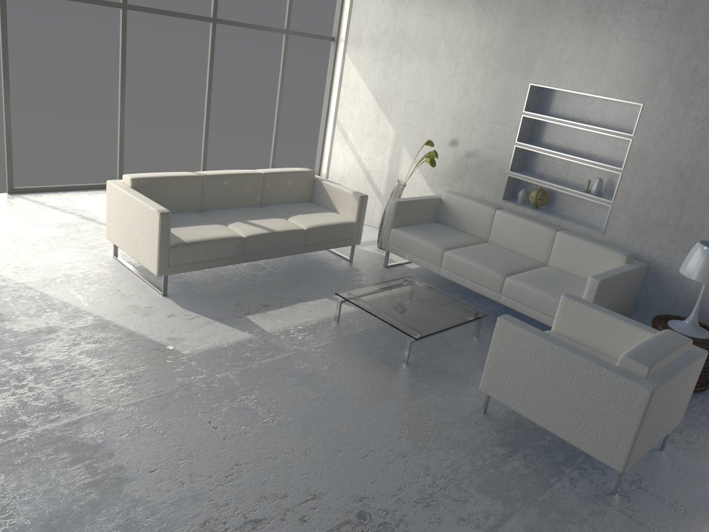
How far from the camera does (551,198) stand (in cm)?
522

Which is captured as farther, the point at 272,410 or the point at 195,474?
the point at 272,410

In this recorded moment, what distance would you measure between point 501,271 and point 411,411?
164 cm

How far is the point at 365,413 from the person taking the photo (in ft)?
10.4

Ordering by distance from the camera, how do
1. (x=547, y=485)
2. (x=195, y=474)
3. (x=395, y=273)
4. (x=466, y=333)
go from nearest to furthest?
(x=195, y=474) → (x=547, y=485) → (x=466, y=333) → (x=395, y=273)

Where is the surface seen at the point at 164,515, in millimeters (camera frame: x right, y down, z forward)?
(-723, 950, 2336)

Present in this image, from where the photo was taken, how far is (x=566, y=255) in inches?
185

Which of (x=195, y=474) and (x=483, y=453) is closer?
(x=195, y=474)

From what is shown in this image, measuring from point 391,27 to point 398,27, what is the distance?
0.30 feet

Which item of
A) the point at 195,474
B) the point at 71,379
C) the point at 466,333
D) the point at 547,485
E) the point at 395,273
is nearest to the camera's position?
the point at 195,474

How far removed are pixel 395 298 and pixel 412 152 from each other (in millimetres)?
2232

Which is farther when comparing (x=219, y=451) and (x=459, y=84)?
(x=459, y=84)

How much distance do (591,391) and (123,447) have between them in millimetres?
2101

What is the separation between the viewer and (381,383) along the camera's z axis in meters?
3.49

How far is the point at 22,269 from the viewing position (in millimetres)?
4164

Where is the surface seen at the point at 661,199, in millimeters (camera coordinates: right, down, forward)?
(2195, -473, 4389)

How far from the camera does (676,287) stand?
4400mm

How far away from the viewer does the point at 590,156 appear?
493cm

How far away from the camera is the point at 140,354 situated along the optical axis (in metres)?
3.39

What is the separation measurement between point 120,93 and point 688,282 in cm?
523

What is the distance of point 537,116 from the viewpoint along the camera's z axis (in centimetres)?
498

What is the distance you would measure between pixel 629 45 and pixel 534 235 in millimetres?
1519

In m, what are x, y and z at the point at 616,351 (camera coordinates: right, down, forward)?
(1.44, 0.47, 3.38)
